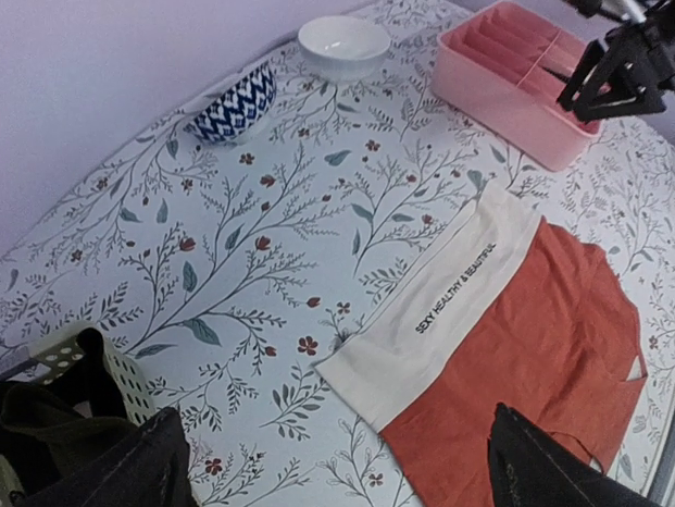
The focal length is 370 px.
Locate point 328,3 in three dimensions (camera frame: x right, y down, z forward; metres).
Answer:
(-0.014, -0.412, 0.518)

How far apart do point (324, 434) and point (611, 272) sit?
0.365 meters

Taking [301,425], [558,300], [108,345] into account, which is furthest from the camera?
[558,300]

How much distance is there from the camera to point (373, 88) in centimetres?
46.1

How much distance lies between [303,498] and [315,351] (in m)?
0.122

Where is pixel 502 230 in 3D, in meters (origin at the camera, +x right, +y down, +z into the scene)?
(0.176, -0.024, 0.369)

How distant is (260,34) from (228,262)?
1.123ft

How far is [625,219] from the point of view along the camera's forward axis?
0.398 metres

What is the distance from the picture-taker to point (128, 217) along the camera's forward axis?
13.55 inches

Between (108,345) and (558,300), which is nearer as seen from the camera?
(108,345)

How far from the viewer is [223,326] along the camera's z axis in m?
0.303

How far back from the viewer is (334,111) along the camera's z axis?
43.4cm

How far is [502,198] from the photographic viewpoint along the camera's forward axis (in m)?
0.387

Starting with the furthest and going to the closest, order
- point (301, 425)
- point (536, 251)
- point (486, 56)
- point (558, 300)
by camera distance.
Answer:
point (486, 56) > point (536, 251) > point (558, 300) > point (301, 425)

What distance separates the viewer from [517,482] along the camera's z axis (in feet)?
0.253

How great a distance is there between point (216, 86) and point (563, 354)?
52.1 centimetres

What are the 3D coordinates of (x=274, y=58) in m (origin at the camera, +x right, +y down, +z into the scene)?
(-0.092, -0.283, 0.482)

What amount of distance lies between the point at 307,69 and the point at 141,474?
509mm

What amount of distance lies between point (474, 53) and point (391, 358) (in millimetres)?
399

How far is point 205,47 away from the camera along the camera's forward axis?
1.303 ft

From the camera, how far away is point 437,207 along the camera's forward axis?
0.377 m

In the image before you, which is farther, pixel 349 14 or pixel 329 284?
pixel 349 14

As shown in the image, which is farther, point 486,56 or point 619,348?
point 486,56
